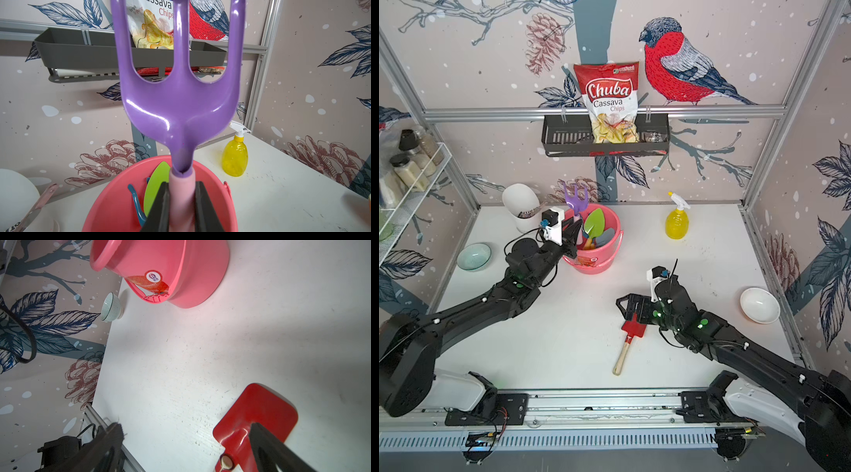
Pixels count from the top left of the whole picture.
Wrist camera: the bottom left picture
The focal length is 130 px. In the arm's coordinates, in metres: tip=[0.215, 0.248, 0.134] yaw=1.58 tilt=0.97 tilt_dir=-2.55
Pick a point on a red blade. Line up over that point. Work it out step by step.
Red blade: at (255, 416)
Where the gripper would land: (236, 415)
Gap right in the image ≈ 0.021 m
Gap up in the image ≈ 0.000 m
Image right, in the arm's axes = (cos(yaw), sin(yaw)) = (cos(1.58), sin(1.58)) = (-0.009, 1.000)
Image up, in the arm's axes = (-sin(yaw), cos(yaw)) = (-1.000, -0.009)
Move = gap right × image right + gap up × image up = 0.021 × (-0.009, 1.000) + 0.000 × (-1.000, -0.009) = (0.000, 0.021) m
Target = tip + move = (0.215, 0.248) + (0.000, 0.021) = (0.215, 0.269) m
Distance to move = √(0.000² + 0.021²) = 0.021 m
Lined up already (within 0.02 m)? 0.021 ≥ 0.02, so no
